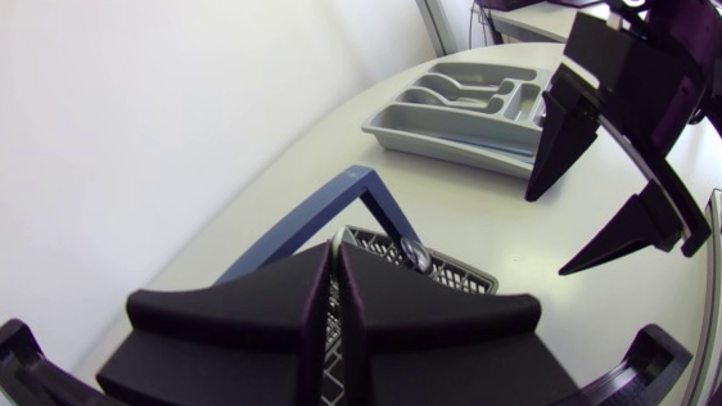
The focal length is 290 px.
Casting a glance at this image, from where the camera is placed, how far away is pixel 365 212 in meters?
0.450

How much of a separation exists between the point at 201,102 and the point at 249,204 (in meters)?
0.268

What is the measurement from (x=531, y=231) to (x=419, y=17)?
1.064 m

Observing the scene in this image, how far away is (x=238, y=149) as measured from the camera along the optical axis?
26.13 inches

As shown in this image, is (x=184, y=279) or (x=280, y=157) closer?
(x=184, y=279)

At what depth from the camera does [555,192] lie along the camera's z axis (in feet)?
1.050

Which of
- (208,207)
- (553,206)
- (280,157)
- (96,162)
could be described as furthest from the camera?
(280,157)

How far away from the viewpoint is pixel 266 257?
0.402 feet

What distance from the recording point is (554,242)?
0.279 metres

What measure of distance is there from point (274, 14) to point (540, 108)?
664 mm

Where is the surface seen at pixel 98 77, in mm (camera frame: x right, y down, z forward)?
(-544, -249, 377)

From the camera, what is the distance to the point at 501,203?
351 millimetres

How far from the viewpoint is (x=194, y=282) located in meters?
0.489

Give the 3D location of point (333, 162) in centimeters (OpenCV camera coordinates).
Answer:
(-5.7, -8.4, 59.7)

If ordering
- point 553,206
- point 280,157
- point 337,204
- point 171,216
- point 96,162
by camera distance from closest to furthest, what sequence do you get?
point 337,204
point 553,206
point 96,162
point 171,216
point 280,157

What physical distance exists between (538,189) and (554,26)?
34.23 inches

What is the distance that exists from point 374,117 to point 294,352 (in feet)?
1.716

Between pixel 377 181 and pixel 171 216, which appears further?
pixel 171 216

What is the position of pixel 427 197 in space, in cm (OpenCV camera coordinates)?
(9.7, -0.7, 41.8)

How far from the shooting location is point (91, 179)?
0.422 m

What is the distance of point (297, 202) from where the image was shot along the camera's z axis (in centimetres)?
54.3

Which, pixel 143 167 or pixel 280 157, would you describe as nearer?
pixel 143 167

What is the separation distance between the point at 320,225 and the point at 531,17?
1133 mm
